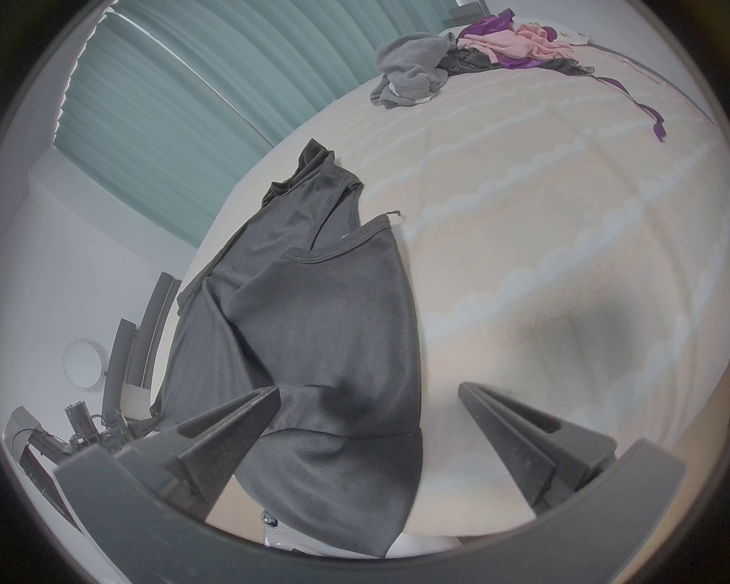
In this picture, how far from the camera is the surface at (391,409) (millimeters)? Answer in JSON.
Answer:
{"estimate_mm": 95}
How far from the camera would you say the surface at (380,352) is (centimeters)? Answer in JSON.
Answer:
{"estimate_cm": 11.2}
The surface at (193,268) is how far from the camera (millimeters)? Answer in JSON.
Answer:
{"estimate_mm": 650}
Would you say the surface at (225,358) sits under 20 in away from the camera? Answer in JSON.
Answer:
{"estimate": true}
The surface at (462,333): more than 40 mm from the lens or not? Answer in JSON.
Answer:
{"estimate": true}
